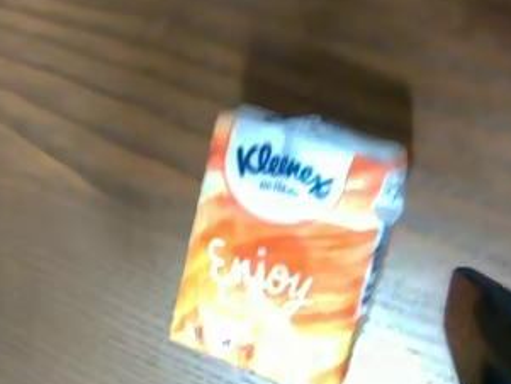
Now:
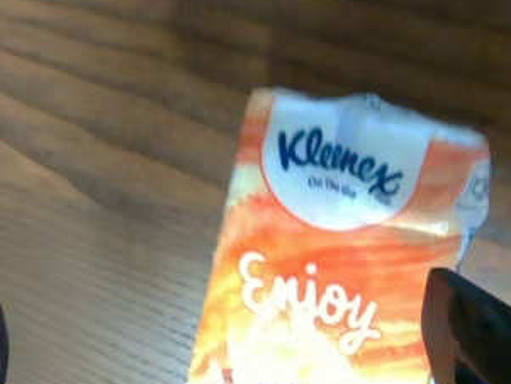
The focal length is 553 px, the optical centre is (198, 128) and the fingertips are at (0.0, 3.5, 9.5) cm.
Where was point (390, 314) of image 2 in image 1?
[321, 287]
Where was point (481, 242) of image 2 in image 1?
[400, 232]
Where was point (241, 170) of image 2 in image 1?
[210, 175]
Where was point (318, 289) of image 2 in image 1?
[266, 268]
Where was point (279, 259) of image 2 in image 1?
[236, 244]
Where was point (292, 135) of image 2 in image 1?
[248, 149]
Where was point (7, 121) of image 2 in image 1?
[27, 122]
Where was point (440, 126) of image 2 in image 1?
[364, 143]
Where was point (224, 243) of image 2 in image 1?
[197, 231]
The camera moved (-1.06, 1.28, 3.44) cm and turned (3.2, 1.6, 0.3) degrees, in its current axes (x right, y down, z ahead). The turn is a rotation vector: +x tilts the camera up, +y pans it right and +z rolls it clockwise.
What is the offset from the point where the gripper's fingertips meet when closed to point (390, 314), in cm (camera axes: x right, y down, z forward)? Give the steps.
Match in image 1: (321, 287)
Lens distortion: small
Without the rotation = (321, 287) rotated by (-3.2, -1.6, -0.3) degrees = (308, 319)
Shift in x = 308 − 390 = -82 px
Pixels from centre = 308 − 198 = 110 px
Depth = (focal length × move right − pixels from centre × move ahead) ÷ shift = (553 × (-1.06) − 110 × 3.44) ÷ (-82) = (-586.18 − 378.4) ÷ (-82) = -964.58 ÷ (-82) = 11.8 cm
Right of the camera = (x − centre x) × depth ÷ focal length = (390 − 198) × 11.8 ÷ 553 = 4.1 cm
Down from the camera = (y − centre y) × depth ÷ focal length = (314 − 128) × 11.8 ÷ 553 = 4.0 cm
From the fingertips = (right, down, depth) − fingertips = (4.1, 4.0, 11.8) − (0.0, 3.5, 9.5) = (4.1, 0.5, 2.3) cm
If I closed now, would that point be between the fingertips? no
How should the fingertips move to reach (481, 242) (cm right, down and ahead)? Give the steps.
Match in image 1: (400, 232)
Lens distortion: small
Without the rotation = (400, 232) rotated by (-3.2, -1.6, -0.3) degrees = (386, 262)
Shift in x = 386 − 481 = -95 px
Pixels from centre = 386 − 198 = 188 px
Depth = (focal length × move right − pixels from centre × move ahead) ÷ shift = (553 × (-1.06) − 188 × 3.44) ÷ (-95) = (-586.18 − 646.72) ÷ (-95) = -1232.9 ÷ (-95) = 13.0 cm
Right of the camera = (x − centre x) × depth ÷ focal length = (481 − 198) × 13.0 ÷ 553 = 6.7 cm
Down from the camera = (y − centre y) × depth ÷ focal length = (242 − 128) × 13.0 ÷ 553 = 2.7 cm
From the fingertips = (right, down, depth) − fingertips = (6.7, 2.7, 13.0) − (0.0, 3.5, 9.5) = (6.7, -0.8, 3.5) cm
If I closed now, would that point be between the fingertips? no
